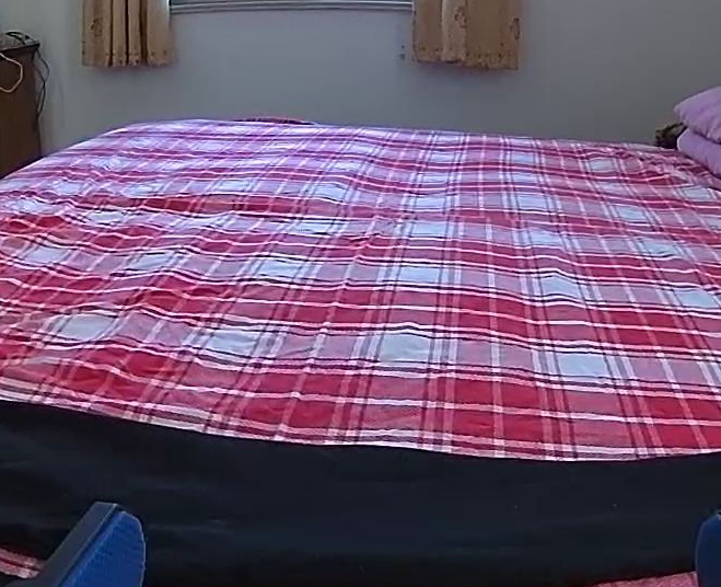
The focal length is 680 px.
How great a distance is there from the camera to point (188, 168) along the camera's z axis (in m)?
1.007

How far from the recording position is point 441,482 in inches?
14.95

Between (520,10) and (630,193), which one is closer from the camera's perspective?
(630,193)

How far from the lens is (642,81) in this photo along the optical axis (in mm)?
2050

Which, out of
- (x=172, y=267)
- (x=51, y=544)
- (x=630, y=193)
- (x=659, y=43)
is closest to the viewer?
(x=51, y=544)

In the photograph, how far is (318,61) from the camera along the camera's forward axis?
225.2cm

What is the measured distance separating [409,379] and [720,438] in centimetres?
22.9

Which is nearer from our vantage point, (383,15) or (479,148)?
(479,148)

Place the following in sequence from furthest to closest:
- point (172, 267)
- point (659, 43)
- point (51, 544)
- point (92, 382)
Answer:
point (659, 43) > point (172, 267) > point (92, 382) > point (51, 544)

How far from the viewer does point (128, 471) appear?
373mm

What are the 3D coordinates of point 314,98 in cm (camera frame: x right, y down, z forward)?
(-16.7, -68.3, 229.9)

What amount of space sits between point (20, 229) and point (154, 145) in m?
0.427

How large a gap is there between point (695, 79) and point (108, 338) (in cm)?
213.5

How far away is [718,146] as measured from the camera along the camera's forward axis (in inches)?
46.49

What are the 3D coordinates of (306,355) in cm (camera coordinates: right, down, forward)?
(-4.1, 4.7, 51.6)

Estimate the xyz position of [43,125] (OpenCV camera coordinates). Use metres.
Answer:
(-1.287, -0.675, 2.454)

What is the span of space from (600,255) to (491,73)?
1599mm

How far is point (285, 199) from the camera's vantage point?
0.877m

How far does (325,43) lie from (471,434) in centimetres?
204.8

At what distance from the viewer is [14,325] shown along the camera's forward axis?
53.8 cm

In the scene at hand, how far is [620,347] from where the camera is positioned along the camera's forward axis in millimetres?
533

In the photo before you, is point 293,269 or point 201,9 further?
point 201,9

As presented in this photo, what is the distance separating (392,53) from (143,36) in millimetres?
901
